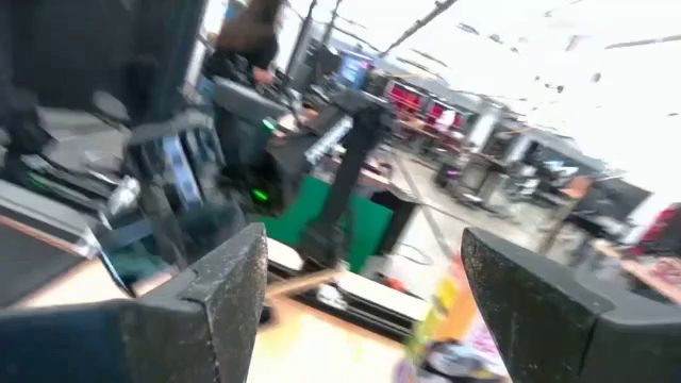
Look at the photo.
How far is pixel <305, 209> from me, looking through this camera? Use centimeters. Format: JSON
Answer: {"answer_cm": 177.5}
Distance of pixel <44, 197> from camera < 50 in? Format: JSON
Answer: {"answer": true}
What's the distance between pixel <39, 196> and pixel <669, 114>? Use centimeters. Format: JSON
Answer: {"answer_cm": 520.9}
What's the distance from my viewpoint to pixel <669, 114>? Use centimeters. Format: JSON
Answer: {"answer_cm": 370.2}
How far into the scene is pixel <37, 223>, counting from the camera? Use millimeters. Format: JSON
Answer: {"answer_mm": 586}
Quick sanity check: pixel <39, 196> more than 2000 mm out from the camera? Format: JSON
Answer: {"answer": false}
